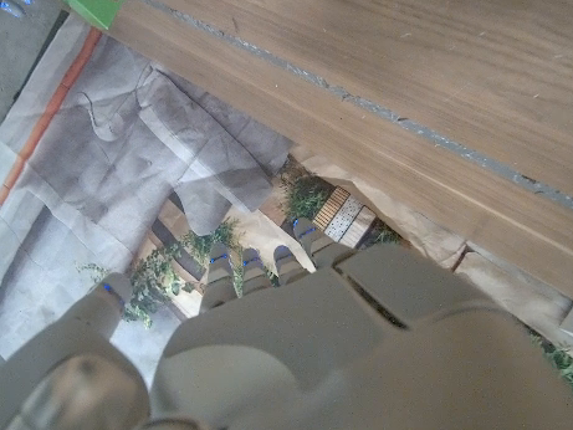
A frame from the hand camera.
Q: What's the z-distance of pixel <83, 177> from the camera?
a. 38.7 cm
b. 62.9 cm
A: b. 62.9 cm
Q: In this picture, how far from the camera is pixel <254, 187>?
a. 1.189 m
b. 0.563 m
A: b. 0.563 m
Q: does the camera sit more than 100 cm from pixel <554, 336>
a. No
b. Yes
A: a. No
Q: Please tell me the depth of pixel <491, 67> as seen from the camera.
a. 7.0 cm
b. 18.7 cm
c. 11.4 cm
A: b. 18.7 cm
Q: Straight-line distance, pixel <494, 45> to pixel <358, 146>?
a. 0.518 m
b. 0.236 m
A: b. 0.236 m
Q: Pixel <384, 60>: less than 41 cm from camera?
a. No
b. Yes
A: b. Yes
